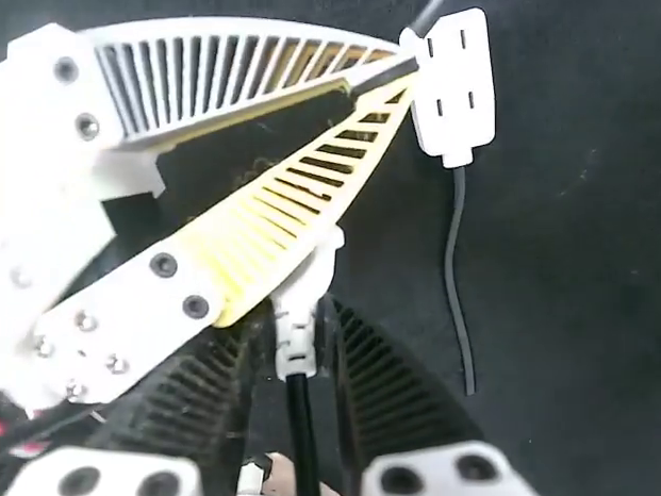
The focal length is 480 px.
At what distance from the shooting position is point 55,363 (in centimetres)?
10.4

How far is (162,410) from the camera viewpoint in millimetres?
91

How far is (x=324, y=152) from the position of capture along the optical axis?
0.354 ft

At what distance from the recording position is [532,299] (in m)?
0.240

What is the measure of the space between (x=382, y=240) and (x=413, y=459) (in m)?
0.155

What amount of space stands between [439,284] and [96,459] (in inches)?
7.30

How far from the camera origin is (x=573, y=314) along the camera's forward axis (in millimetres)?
243

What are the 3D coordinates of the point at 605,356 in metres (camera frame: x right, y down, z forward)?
(0.141, 0.055, 0.251)

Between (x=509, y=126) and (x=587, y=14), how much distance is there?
0.049m

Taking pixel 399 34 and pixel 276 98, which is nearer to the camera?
pixel 276 98

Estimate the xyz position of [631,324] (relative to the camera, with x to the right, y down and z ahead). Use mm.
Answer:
(150, 38, 244)

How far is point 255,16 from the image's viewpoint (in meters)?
0.191

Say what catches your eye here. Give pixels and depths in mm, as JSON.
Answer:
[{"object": "plug", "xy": [297, 341], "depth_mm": 126}]

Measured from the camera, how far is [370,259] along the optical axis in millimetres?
233

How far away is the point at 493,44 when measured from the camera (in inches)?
7.66

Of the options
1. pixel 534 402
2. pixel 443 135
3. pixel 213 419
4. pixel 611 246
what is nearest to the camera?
pixel 213 419

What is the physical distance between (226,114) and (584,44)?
0.160 m
